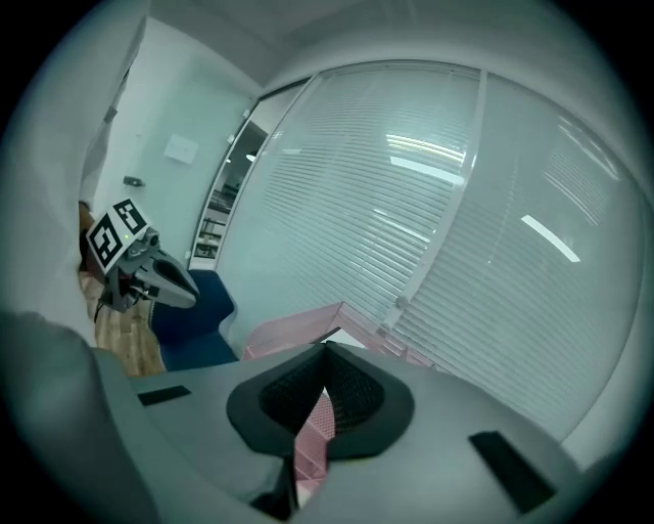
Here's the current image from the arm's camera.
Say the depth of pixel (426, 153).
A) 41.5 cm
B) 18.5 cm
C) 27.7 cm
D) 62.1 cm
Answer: A
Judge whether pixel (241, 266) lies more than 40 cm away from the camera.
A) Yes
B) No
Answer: A
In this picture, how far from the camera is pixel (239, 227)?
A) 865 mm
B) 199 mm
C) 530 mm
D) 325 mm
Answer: A
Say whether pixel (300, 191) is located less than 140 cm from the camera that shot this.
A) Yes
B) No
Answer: A
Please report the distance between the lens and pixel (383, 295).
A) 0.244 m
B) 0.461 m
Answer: B
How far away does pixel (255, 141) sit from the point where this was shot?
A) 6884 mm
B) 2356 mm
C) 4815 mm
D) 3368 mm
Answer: B
